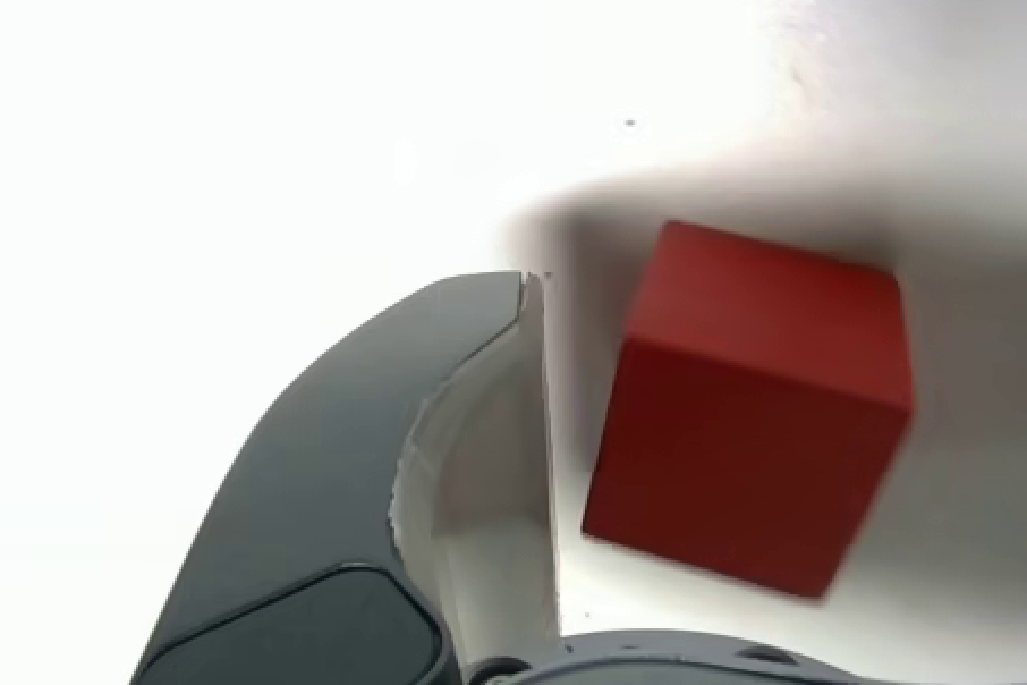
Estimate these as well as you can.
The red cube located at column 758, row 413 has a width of 3.8 centimetres.
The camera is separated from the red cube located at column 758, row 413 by 12.0 centimetres.
